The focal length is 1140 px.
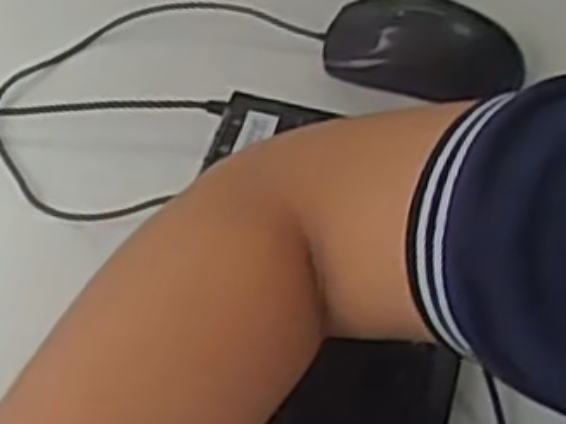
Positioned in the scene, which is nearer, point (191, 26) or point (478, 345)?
point (478, 345)

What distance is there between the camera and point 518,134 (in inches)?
13.55

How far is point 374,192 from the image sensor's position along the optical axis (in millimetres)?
378

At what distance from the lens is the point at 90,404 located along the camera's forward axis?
35.5 centimetres

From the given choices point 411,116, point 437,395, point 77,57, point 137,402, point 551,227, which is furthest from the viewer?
point 77,57

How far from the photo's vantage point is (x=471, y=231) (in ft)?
1.104

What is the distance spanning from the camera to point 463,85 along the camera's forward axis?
589 millimetres

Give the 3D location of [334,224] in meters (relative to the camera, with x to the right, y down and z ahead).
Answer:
(0.017, 0.004, 0.381)

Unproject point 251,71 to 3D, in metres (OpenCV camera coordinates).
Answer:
(-0.017, -0.075, 0.602)

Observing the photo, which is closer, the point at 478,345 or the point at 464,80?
the point at 478,345

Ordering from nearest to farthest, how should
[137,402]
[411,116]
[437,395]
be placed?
[137,402] < [411,116] < [437,395]

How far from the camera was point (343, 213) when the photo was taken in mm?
381

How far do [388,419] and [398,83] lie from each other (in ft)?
0.665

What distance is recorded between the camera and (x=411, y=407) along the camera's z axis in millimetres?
447

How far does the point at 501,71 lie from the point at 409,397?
0.701ft

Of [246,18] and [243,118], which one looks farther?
[246,18]

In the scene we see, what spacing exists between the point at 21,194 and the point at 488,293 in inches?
11.38

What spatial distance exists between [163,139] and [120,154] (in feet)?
0.078

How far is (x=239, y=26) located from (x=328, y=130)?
0.682ft

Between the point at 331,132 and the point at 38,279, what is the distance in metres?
0.168

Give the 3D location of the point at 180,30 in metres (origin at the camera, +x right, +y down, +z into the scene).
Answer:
(-0.055, -0.098, 0.614)

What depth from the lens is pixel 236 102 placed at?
0.555m

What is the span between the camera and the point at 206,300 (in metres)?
0.376
